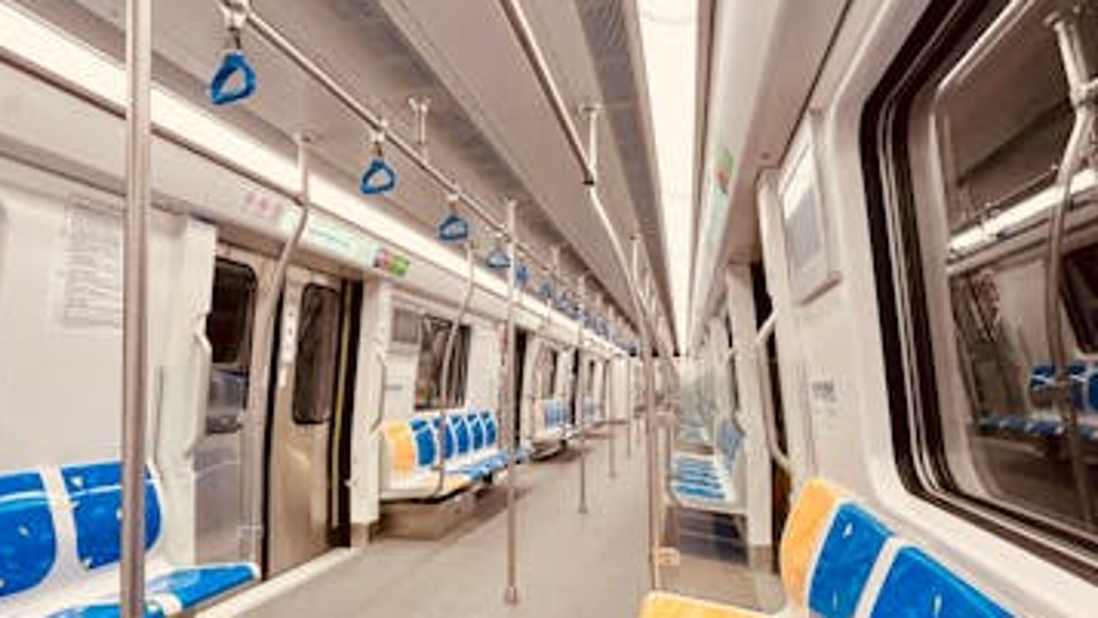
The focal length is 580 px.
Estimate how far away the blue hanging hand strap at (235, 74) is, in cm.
123.8
